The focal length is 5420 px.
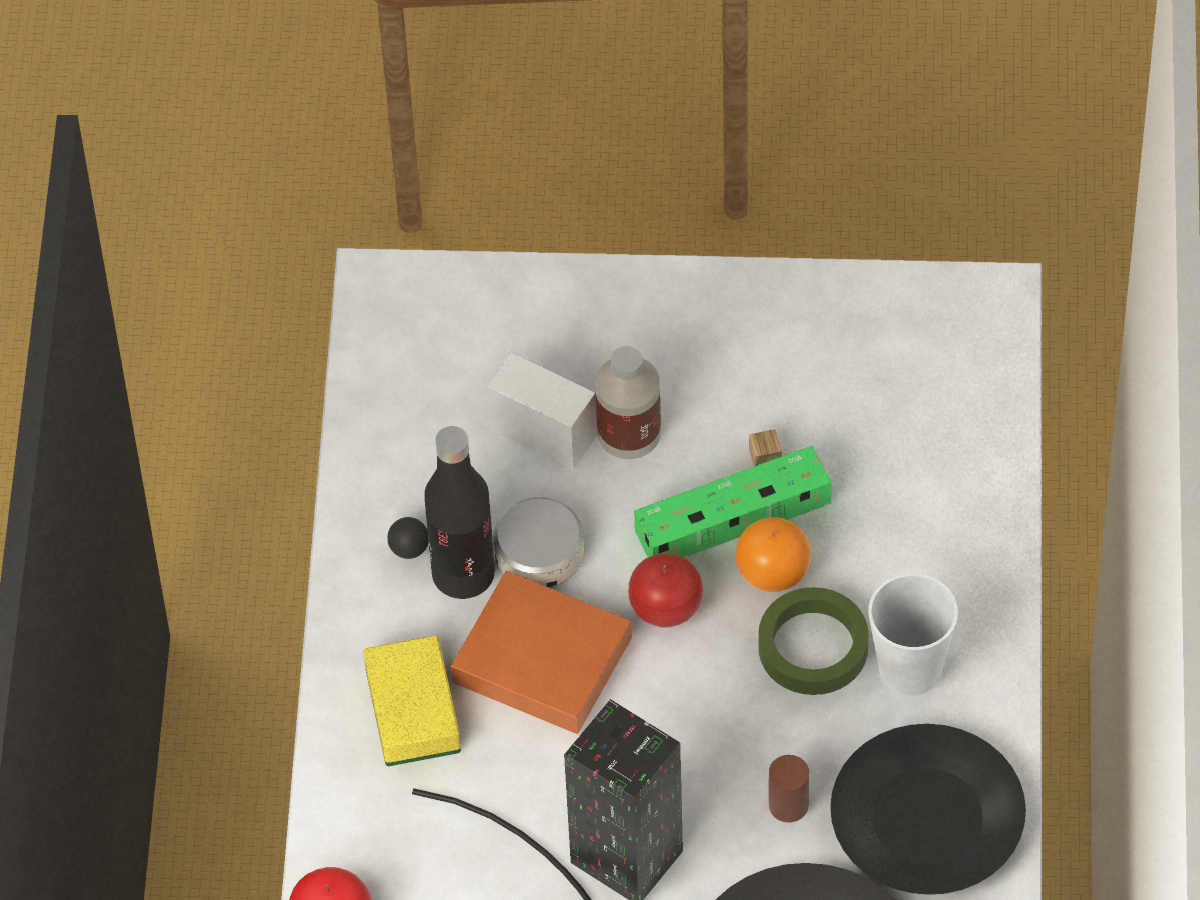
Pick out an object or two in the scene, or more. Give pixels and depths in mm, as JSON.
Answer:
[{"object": "bottle", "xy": [458, 520], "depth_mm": 5013}]

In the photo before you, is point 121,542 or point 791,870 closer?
point 791,870

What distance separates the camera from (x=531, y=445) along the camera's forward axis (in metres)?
5.21

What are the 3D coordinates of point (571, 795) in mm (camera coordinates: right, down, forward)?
(-26, 310, 4859)

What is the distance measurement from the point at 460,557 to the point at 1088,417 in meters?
1.29

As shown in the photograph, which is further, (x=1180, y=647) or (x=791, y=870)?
(x=791, y=870)

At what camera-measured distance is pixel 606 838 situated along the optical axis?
488.0 centimetres

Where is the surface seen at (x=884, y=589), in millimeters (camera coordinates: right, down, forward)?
(263, 129, 5009)

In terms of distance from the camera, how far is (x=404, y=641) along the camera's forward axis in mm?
5063

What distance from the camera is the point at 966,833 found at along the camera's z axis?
4.97m

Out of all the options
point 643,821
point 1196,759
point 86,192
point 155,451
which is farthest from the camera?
point 155,451

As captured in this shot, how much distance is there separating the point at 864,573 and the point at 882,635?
6.60 inches

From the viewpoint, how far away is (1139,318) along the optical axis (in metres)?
5.15

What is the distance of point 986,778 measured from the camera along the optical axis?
5.00 m

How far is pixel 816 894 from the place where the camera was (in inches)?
194.38

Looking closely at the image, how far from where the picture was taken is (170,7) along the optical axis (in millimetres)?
6501

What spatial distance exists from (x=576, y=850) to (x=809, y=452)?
478 mm

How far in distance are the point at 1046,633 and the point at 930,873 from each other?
108.4 centimetres
